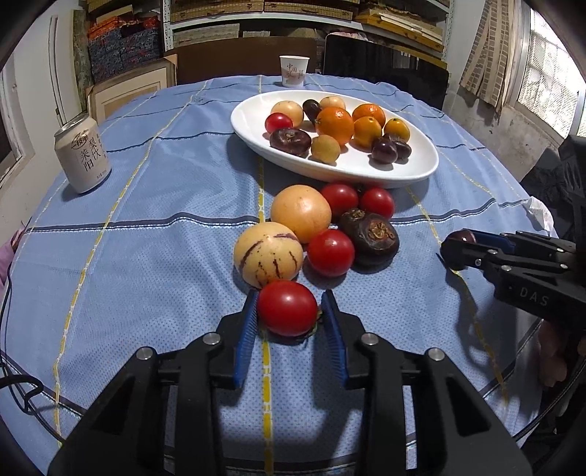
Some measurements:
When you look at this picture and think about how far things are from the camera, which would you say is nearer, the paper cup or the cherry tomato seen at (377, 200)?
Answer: the cherry tomato
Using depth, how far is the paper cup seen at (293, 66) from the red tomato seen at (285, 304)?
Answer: 542 millimetres
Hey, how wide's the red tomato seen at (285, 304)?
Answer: 31 millimetres
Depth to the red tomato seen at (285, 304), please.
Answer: 105 millimetres
